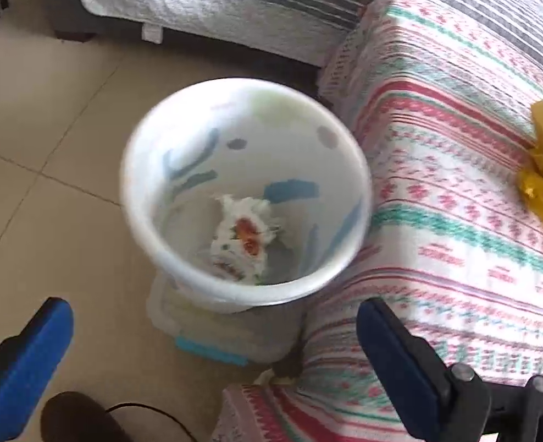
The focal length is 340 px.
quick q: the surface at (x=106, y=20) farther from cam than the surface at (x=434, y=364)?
Yes.

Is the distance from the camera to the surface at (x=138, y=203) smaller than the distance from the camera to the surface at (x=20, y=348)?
No.

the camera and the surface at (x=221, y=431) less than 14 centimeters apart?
No.

